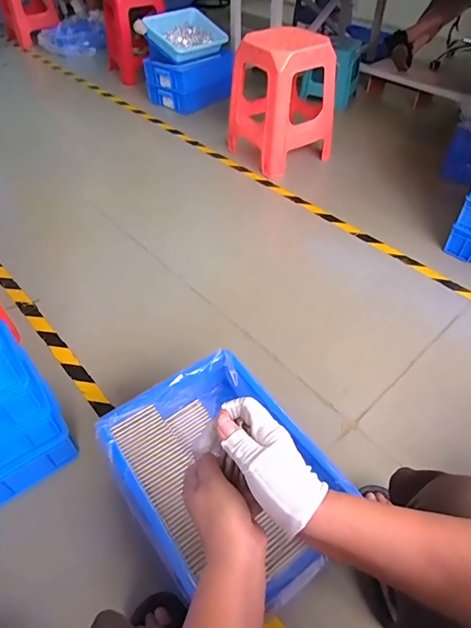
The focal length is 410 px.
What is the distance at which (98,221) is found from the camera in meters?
1.514

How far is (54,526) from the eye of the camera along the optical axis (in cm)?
84.3

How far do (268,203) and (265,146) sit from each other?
9.71 inches

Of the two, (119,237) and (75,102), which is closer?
(119,237)

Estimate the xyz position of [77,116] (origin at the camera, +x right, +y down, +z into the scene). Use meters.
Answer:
(-0.810, -1.014, 2.100)

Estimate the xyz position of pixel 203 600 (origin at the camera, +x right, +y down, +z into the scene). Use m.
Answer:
(-0.025, 0.224, 0.320)

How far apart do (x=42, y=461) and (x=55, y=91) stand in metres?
2.181

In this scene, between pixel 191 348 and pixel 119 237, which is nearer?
pixel 191 348

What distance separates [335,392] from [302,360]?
0.122 metres

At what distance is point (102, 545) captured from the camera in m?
0.835

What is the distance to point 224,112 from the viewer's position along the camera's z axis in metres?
2.001

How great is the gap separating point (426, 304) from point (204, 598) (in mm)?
1106

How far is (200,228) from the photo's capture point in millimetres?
1778

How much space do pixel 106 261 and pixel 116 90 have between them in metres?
1.442

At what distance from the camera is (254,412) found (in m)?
0.398

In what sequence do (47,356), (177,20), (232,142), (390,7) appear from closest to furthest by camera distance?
(47,356) → (232,142) → (177,20) → (390,7)

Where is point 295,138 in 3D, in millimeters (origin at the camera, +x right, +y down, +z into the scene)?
(250, -729, 1698)

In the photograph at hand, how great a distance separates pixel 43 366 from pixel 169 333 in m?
0.345

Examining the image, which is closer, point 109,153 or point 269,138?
point 269,138

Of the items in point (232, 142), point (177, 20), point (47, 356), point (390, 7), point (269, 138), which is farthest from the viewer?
point (390, 7)

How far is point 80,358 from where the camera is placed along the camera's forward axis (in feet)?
3.667

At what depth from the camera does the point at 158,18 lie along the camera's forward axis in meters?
1.947

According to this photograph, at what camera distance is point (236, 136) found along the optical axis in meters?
1.780
